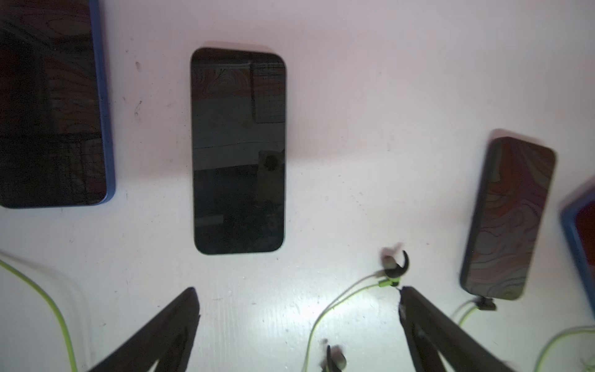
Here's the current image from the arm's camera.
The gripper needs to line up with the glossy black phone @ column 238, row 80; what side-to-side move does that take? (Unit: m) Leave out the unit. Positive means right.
-0.045
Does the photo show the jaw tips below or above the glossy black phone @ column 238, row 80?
below
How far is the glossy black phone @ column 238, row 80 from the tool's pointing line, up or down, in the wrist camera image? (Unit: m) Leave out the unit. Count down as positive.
-0.081
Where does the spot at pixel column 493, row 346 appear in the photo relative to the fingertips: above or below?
below
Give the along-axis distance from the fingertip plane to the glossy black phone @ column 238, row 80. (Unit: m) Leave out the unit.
0.112
